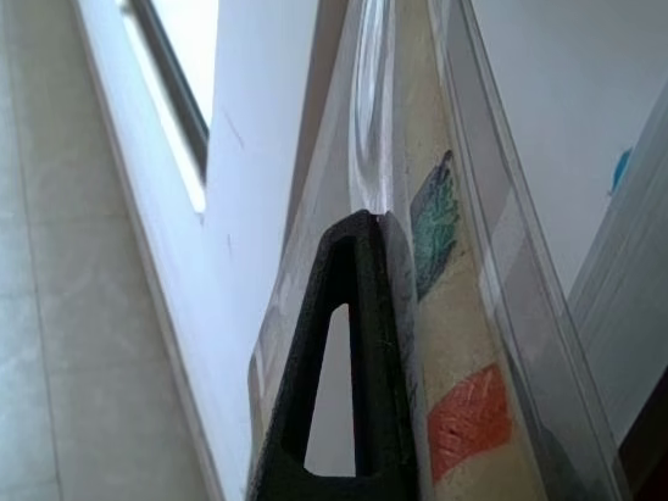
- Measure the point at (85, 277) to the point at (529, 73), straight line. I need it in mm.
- 1788 mm
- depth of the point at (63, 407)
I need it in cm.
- 178.3 cm
